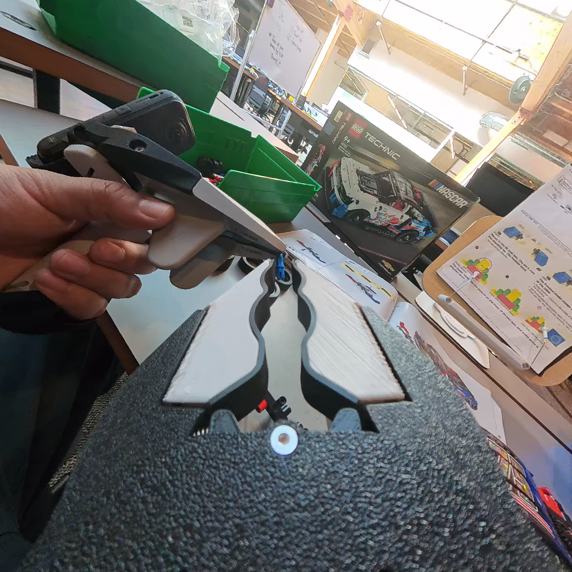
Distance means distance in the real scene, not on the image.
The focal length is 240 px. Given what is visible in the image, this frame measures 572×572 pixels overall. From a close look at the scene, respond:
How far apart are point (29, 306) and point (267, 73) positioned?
139.19 inches

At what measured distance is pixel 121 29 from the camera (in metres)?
0.39

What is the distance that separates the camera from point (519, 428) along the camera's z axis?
450mm

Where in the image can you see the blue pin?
(280, 263)

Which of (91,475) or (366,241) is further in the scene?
(366,241)

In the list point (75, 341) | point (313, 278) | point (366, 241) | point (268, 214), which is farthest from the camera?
point (366, 241)

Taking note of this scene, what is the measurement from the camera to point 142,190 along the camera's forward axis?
152 mm

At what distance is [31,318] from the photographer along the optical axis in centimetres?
14.3

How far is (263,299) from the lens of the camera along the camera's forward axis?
0.332 ft

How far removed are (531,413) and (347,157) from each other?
761 mm

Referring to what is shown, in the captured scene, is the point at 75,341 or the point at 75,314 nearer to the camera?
the point at 75,314

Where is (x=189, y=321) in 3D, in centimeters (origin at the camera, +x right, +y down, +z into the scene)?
(-3.6, 1.3, 8.9)

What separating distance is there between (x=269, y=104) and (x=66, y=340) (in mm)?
5882

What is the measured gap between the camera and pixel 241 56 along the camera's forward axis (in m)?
2.75

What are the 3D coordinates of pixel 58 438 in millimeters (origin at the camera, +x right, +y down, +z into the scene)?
(-222, 148, 234)

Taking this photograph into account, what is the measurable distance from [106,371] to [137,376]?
0.29m

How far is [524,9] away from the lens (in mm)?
4011

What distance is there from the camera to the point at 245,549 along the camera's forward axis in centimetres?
3.8

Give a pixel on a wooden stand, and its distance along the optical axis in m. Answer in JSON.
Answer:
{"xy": [455, 250], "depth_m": 0.551}
